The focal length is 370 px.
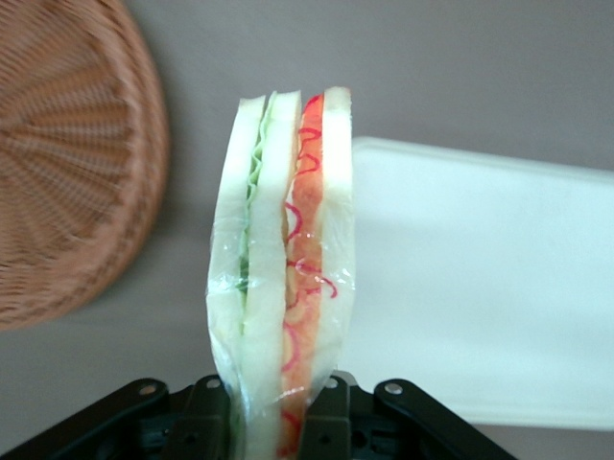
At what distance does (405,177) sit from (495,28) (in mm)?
141

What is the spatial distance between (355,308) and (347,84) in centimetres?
19.6

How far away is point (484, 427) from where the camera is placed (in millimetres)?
395

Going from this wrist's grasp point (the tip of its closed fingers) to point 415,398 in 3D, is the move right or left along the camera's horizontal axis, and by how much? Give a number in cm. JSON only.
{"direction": "right", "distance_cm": 4.3}

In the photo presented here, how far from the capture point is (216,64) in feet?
0.95

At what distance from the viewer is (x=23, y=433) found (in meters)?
0.35

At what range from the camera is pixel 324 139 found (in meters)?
0.13

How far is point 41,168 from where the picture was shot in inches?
11.28

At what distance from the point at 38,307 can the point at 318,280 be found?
26.5 centimetres

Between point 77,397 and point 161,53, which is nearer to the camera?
point 161,53

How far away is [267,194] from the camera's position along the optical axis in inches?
4.74

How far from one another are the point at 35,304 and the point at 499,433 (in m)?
0.46

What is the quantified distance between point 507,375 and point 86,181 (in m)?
0.43

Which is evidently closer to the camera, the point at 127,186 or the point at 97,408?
the point at 97,408

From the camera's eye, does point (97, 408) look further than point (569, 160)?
No

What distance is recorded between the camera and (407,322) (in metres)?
0.35

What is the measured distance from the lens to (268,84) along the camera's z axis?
0.30 m

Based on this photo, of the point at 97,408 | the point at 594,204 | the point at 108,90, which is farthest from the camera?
the point at 594,204

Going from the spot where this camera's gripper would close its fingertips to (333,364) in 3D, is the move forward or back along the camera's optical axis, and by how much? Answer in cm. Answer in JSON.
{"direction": "back", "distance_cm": 5.6}

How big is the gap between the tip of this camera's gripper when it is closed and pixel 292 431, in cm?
6.4

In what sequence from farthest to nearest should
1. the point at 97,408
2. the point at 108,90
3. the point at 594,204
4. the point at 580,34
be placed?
the point at 594,204 → the point at 580,34 → the point at 108,90 → the point at 97,408

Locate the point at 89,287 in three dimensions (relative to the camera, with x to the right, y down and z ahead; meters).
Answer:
(-0.159, 0.038, 0.268)

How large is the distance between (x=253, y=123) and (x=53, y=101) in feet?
0.74

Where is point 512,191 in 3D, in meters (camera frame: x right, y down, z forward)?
(0.183, -0.040, 0.334)

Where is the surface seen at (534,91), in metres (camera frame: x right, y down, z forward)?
(0.194, -0.124, 0.318)

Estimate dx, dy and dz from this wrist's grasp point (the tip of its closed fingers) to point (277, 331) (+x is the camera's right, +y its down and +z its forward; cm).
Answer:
(0.3, -2.5, -5.9)

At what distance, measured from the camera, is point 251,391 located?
0.10m
